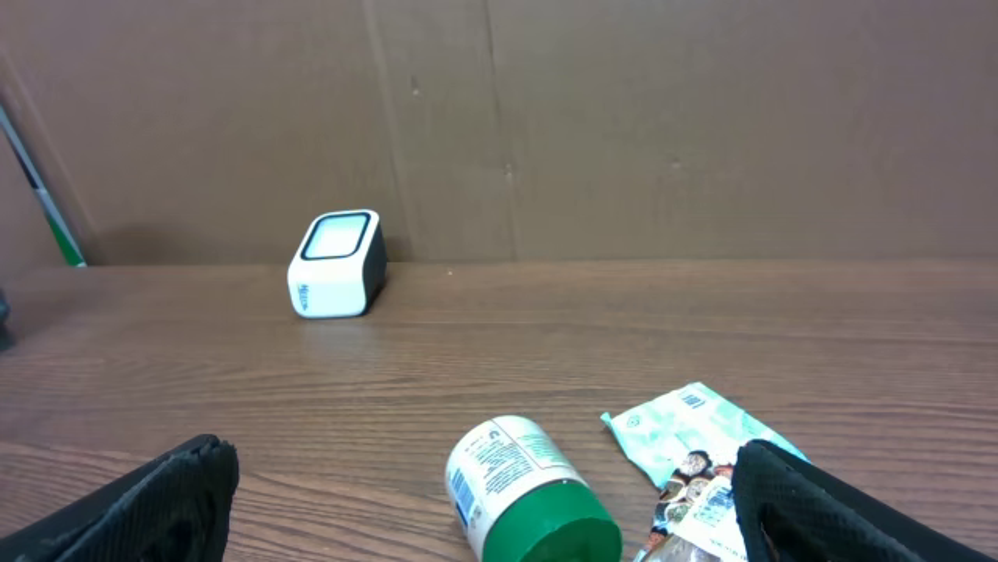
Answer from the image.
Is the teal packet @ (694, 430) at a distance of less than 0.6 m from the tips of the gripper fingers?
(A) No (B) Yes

(B)

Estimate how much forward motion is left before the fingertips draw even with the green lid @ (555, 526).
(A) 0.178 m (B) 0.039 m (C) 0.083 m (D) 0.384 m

(C)

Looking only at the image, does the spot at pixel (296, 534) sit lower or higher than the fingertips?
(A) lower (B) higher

(A)

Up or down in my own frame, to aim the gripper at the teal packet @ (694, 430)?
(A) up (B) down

(B)

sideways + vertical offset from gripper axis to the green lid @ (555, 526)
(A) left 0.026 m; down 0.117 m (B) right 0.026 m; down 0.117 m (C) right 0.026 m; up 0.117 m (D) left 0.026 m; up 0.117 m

(B)

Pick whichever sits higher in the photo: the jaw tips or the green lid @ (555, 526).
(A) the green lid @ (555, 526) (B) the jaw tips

(B)

